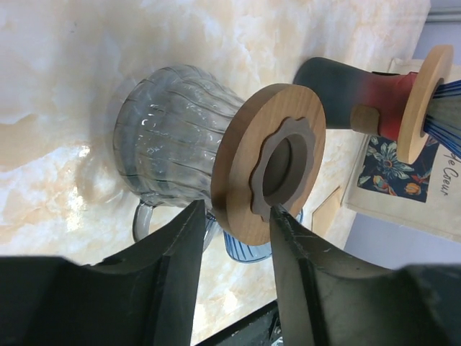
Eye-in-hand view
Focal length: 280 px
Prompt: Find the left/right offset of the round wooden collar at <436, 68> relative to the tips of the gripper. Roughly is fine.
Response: 17 centimeters right, roughly.

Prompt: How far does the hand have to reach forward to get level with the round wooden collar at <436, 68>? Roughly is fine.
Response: That'd be 15 centimeters.

